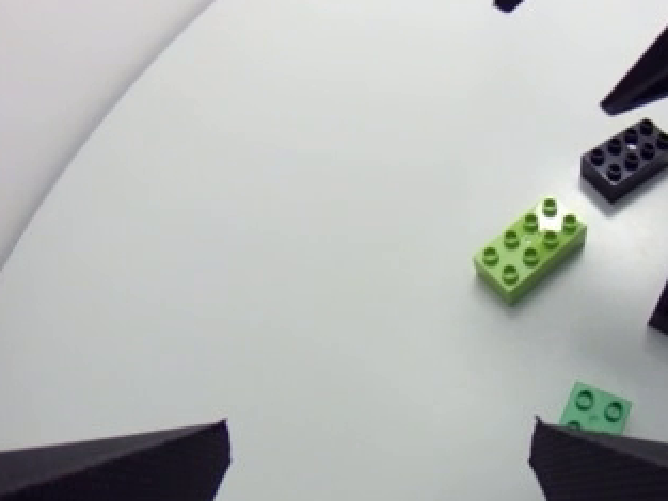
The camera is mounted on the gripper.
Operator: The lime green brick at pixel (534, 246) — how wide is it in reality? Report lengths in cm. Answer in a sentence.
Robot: The estimated width of the lime green brick at pixel (534, 246) is 3.4 centimetres.
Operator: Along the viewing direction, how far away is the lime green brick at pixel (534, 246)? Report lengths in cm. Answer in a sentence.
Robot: Seen from the camera, the lime green brick at pixel (534, 246) lies at a depth of 25.8 centimetres.
